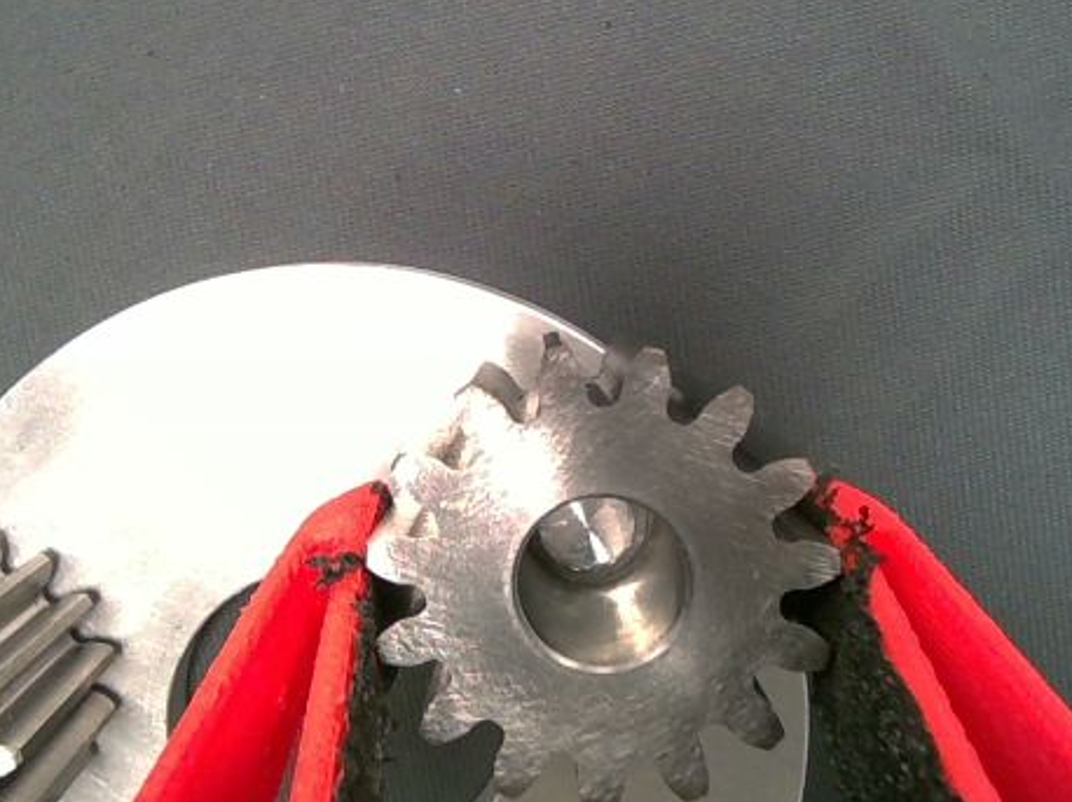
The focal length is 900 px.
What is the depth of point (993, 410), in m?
0.14
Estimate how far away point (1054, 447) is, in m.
0.14
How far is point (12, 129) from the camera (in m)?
0.14
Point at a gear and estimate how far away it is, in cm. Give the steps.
Location: (588, 634)
Edges: (563, 752), (656, 351)
Size in the image = √((656 − 563)² + (752 − 351)²) = 412 px
Real size ≈ 3.4 cm
Depth = focal length × real size ÷ size in the image = 900 × 3.4 ÷ 412 = 7.4 cm
